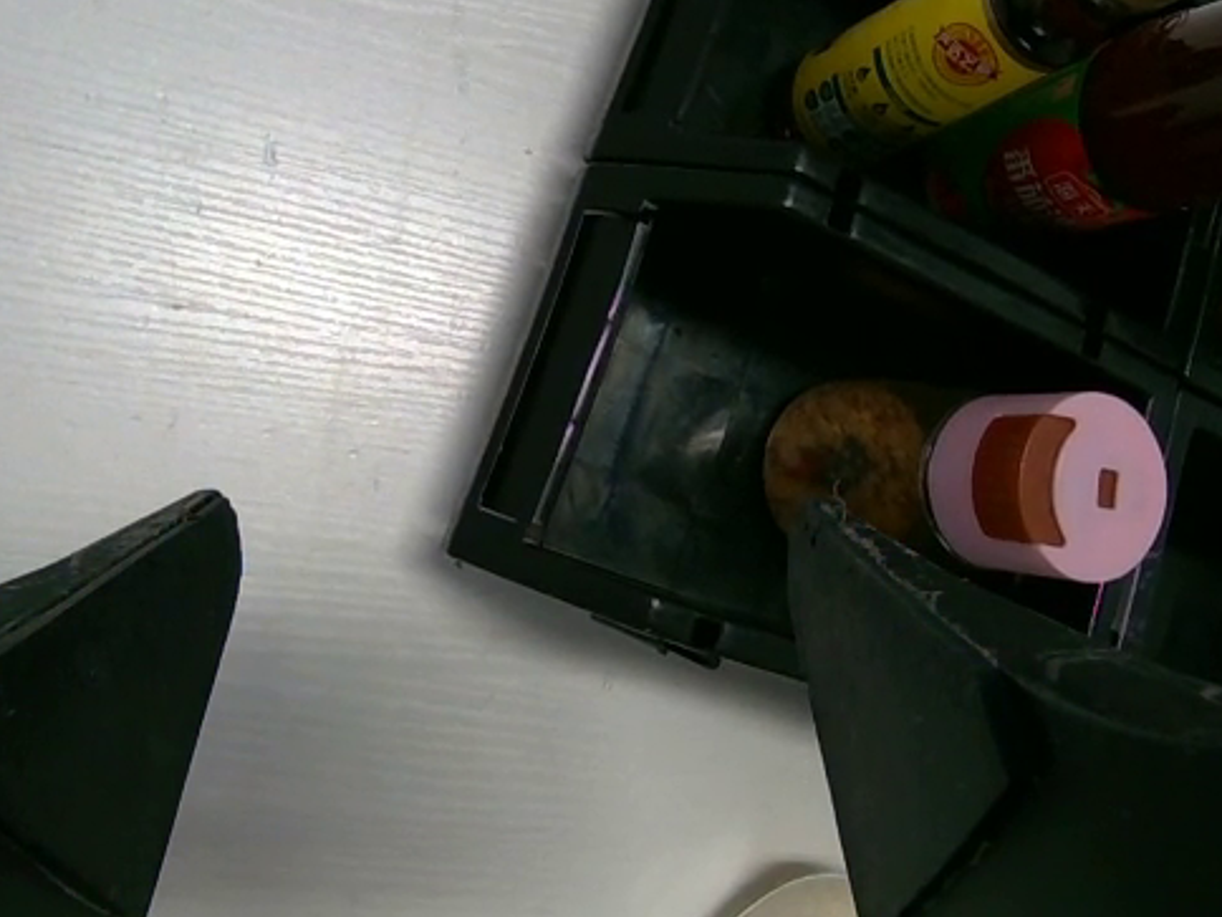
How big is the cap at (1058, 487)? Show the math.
Real size ≈ 5.8 cm
Edges: (927, 487), (1167, 487)
Apparent size = 1167 − 927 = 240 px
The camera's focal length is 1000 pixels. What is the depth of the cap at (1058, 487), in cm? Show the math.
Distance from the camera = focal length × real size ÷ apparent size = 1000 × 5.8 ÷ 240 = 24.2 cm
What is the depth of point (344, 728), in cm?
28.9
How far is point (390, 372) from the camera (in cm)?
29.8
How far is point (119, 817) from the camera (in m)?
0.110
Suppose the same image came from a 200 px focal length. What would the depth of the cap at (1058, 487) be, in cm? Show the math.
Distance from the camera = focal length × real size ÷ apparent size = 200 × 5.8 ÷ 240 = 4.8 cm
